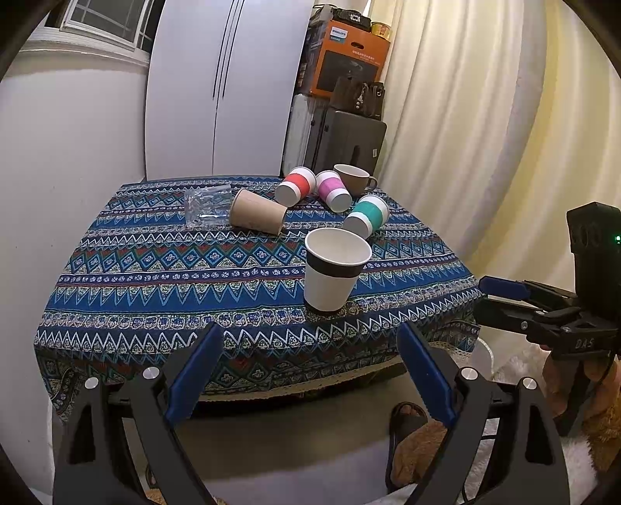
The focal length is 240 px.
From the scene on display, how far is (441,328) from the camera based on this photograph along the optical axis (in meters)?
0.379

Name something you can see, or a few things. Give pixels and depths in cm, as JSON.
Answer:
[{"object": "white cup", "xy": [333, 267], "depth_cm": 23.8}, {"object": "brown cup", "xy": [255, 211], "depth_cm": 37.5}, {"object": "table", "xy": [155, 280], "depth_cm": 27.6}]

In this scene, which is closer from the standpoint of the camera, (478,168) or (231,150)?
(478,168)

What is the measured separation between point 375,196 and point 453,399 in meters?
0.447

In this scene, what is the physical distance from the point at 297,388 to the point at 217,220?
30.2 cm

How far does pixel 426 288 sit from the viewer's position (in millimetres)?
374

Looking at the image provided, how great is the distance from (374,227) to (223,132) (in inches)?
54.55

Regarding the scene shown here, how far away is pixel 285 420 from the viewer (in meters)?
0.511

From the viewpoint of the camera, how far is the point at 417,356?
88 millimetres

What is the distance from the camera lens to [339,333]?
0.274m

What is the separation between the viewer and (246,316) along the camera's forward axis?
0.878 feet

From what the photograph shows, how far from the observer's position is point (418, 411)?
534mm

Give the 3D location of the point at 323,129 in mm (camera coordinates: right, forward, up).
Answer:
(70, 1179, 713)

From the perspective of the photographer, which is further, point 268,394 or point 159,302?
point 268,394

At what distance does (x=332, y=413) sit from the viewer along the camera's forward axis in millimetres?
546

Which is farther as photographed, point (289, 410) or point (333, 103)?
point (333, 103)

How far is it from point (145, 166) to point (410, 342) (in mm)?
1831

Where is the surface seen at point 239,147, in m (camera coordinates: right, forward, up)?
(-0.485, 1.454, 0.766)
